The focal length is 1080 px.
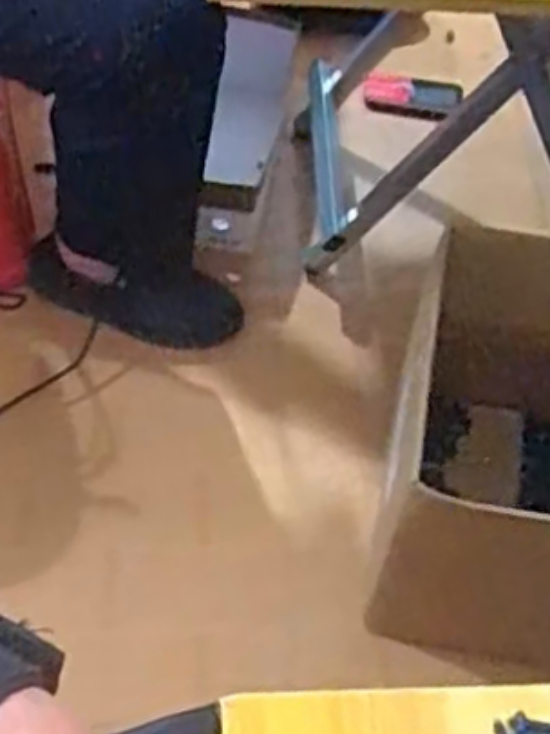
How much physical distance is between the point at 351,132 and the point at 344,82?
0.289 ft

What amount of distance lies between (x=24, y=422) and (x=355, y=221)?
0.410 metres

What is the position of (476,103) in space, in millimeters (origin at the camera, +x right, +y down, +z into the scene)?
(194, -252, 1039)

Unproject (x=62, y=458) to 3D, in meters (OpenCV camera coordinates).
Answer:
(-0.210, 0.091, 1.079)

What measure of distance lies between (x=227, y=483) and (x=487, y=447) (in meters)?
0.270

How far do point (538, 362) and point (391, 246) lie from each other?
0.240 m

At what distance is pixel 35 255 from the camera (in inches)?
46.68

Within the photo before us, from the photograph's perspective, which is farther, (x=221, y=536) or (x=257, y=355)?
(x=257, y=355)

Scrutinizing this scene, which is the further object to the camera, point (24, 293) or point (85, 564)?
point (24, 293)

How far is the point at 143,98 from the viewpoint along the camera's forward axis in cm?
105.7

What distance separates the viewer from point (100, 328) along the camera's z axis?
1.187m

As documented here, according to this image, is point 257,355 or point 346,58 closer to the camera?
point 257,355

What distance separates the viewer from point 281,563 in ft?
3.455

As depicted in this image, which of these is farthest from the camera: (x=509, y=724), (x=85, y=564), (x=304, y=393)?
(x=304, y=393)

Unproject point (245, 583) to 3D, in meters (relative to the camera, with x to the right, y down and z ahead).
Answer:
(-0.029, 0.212, 1.054)

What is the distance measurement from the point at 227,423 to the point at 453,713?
2.256ft

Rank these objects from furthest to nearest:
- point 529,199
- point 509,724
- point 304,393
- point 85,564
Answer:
point 529,199, point 304,393, point 85,564, point 509,724

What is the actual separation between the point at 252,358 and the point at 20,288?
0.264m

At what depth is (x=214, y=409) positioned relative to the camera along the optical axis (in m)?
1.123

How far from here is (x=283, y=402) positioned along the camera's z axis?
45.14 inches

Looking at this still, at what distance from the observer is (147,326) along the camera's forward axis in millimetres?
1198

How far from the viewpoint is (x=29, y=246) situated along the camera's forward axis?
1182 mm

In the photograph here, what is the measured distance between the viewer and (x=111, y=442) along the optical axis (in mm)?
1094
